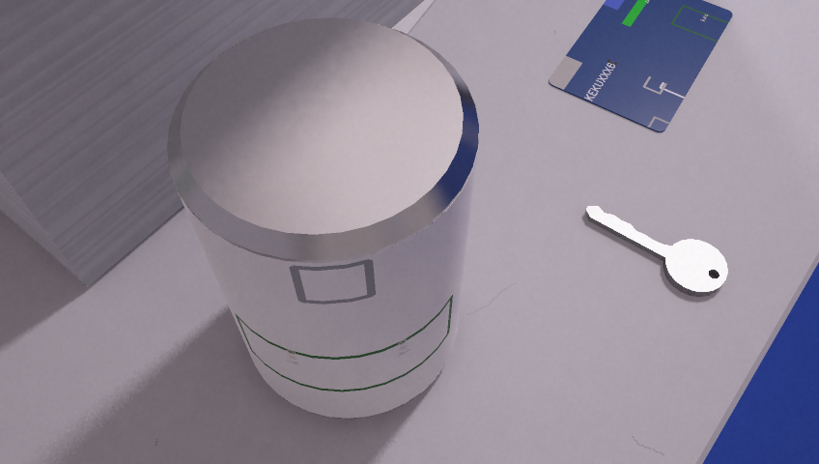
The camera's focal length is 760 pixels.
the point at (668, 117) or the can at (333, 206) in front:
the can at (333, 206)
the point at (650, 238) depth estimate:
28.6 cm
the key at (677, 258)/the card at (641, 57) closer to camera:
the key
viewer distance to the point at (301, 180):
16.9 cm
